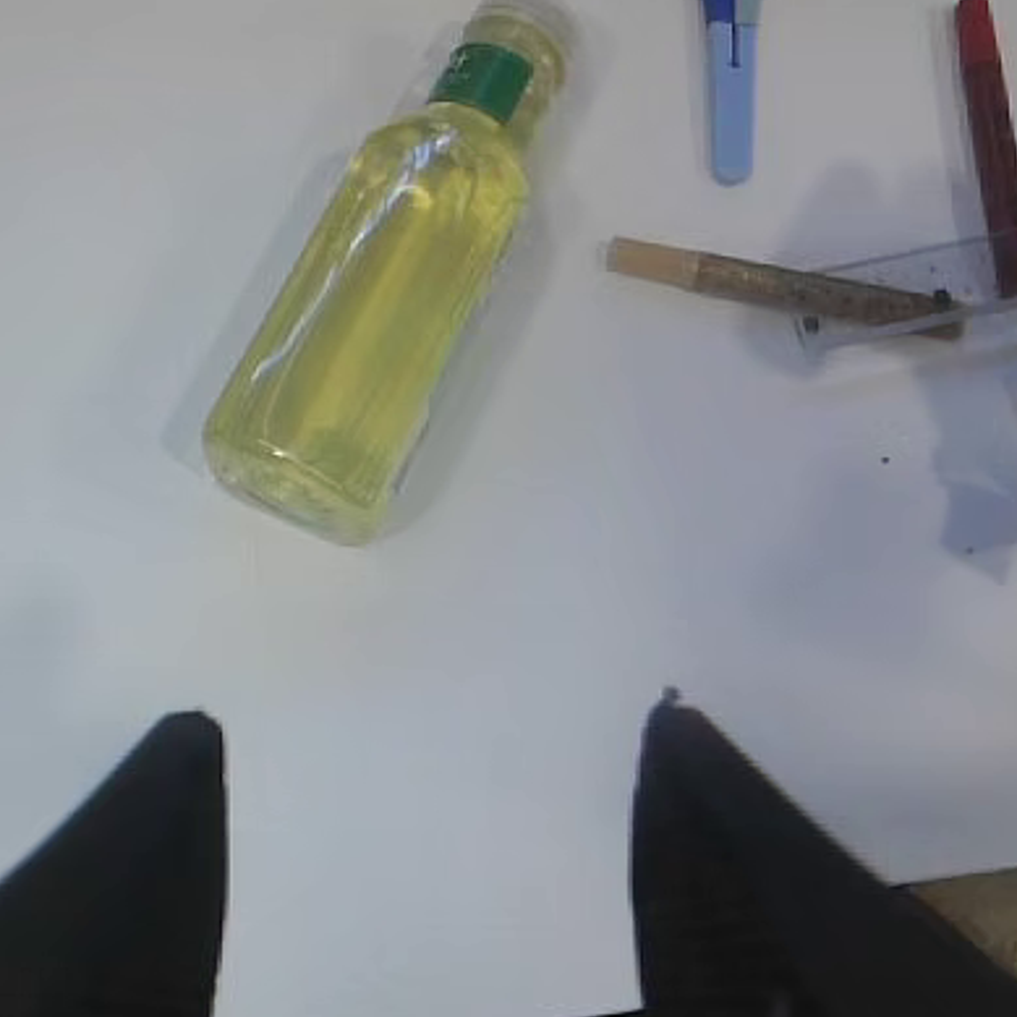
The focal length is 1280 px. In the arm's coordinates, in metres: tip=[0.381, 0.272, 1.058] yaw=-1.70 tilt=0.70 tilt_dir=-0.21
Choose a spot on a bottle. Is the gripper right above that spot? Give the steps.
Bottle: pixel (322, 409)
Spot straight below the gripper: (355, 872)
Offset right in the image ~ -0.014 m
Offset up in the image ~ 0.131 m
Image right, in the arm's axes = (cos(yaw), sin(yaw)) = (cos(-1.70), sin(-1.70)) = (-0.129, -0.992)
Image up, in the arm's axes = (-sin(yaw), cos(yaw)) = (0.992, -0.129)
Move = offset right * image right + offset up * image up = -0.014 * (-0.129, -0.992) + 0.131 * (0.992, -0.129) = (0.132, -0.003) m
New position = tip + move = (0.381, 0.272) + (0.132, -0.003) = (0.513, 0.269) m
Length of the move = sqrt(0.132**2 + (-0.003)**2) = 0.132 m
Lined up (within 0.02 m)? 0.132 >= 0.02, so no
